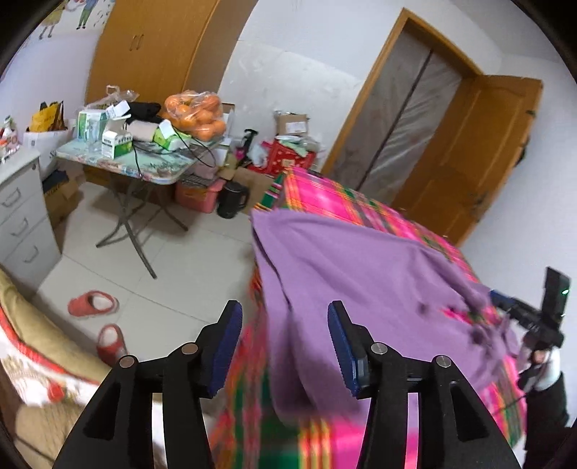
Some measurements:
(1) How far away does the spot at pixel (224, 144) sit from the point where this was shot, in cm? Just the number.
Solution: 132.8
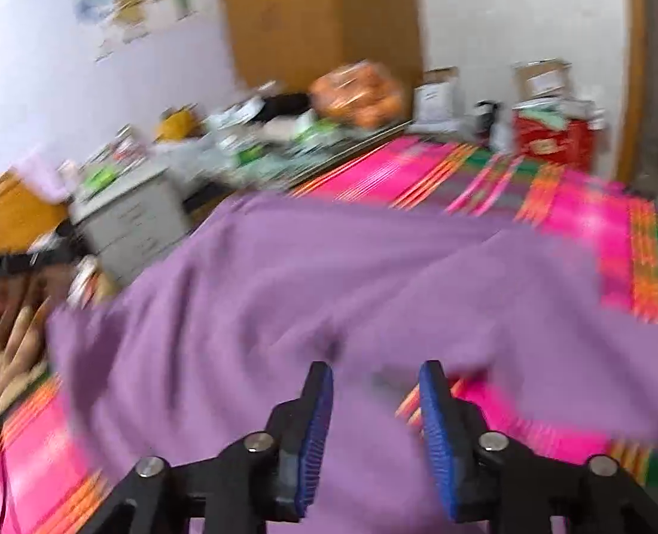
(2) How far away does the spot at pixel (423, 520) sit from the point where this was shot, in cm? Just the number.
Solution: 14.6
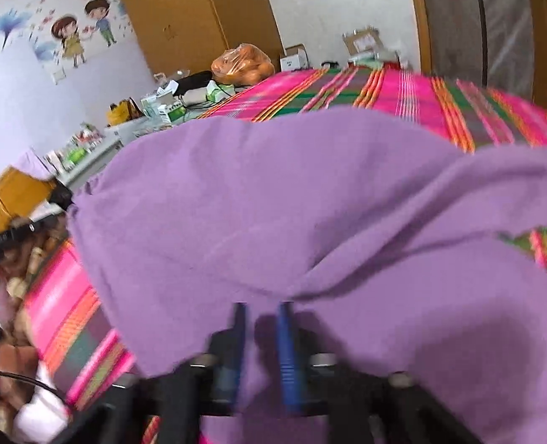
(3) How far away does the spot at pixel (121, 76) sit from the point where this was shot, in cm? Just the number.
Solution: 140.8
